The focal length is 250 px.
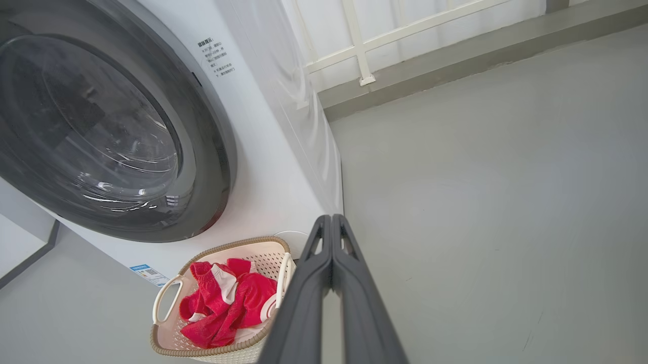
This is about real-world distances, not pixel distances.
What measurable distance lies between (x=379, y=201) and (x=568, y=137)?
0.491 m

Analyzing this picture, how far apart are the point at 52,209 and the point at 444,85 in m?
1.279

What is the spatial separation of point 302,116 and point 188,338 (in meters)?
0.499

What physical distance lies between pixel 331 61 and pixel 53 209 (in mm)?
1054

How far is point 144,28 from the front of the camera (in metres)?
0.281

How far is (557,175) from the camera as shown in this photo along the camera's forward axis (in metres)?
0.535

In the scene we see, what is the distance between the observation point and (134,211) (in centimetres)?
48.6

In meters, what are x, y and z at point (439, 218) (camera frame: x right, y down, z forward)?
(0.269, 0.088, 0.571)

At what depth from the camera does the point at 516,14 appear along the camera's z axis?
110.7 cm

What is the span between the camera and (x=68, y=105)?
0.423 m

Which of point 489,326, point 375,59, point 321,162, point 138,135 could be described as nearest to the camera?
point 489,326

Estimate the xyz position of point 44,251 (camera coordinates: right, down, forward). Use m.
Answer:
(-1.526, 0.392, 1.301)

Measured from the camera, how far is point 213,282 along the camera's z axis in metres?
0.482

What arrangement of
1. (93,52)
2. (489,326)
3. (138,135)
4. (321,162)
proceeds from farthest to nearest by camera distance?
(321,162)
(138,135)
(489,326)
(93,52)

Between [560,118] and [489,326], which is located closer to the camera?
[489,326]

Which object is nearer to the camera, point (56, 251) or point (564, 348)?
point (564, 348)

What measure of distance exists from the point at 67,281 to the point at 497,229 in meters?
1.544

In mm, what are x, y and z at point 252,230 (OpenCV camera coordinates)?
(-152, 110, 545)

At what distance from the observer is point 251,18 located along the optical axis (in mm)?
394

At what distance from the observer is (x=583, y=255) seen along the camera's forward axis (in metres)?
0.405

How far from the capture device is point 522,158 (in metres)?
0.606

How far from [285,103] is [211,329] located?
446 mm

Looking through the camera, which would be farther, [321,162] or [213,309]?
[321,162]
